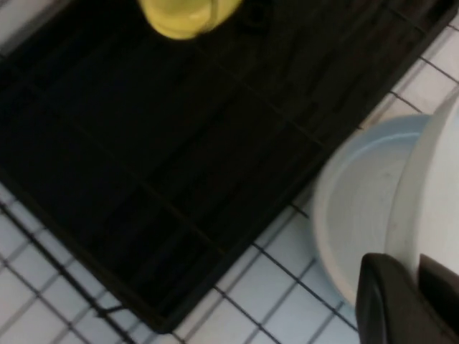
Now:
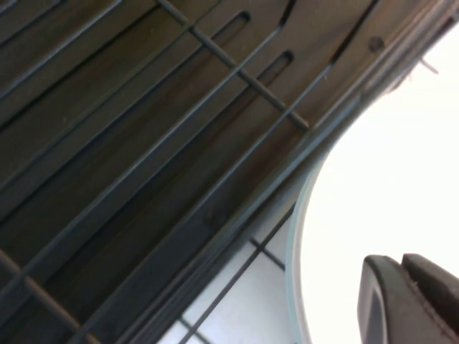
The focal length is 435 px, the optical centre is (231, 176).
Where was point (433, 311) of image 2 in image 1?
on the gripper
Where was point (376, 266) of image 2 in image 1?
on the gripper
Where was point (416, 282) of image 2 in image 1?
on the gripper
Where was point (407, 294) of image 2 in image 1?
on the gripper
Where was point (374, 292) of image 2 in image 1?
on the gripper
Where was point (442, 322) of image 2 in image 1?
on the gripper
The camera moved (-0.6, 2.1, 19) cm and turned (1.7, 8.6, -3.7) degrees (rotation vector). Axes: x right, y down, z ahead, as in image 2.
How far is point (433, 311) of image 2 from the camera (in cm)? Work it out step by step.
Match in image 1: it moves with the camera, so can't triangulate
Depth ≈ 8.5 cm
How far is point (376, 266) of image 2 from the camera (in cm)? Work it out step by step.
Match in image 1: it moves with the camera, so can't triangulate
Depth ≈ 10.5 cm
